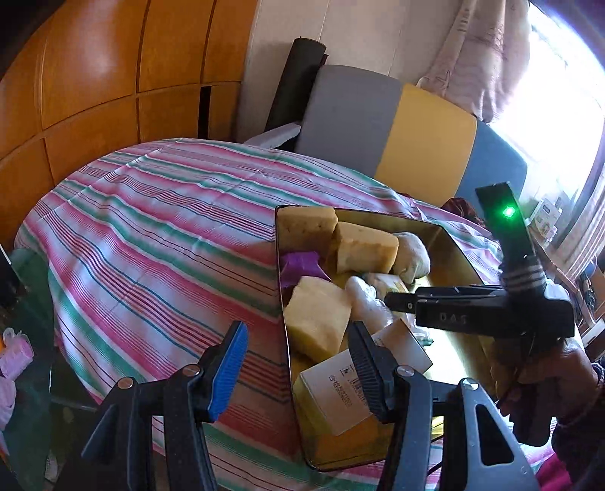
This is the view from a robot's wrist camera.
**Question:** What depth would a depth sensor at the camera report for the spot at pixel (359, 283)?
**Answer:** About 0.219 m

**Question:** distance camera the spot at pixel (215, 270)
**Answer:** About 0.258 m

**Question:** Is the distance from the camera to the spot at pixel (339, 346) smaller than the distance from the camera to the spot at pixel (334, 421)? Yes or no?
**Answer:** No

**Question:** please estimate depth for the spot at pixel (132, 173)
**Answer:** About 0.395 m

